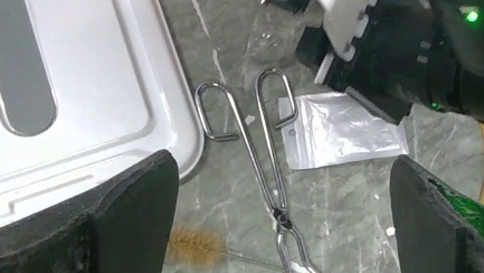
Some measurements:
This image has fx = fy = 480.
Q: To crop the white packet located at (334, 135) out of this picture while leaving the white lid located at (12, 79) in, which edge, left or right, should the crop come from?
A: right
Q: Suppose a camera move to centre the white lid located at (12, 79) is too small. Which side of centre will the white lid located at (12, 79) still be on, right or left?
A: left
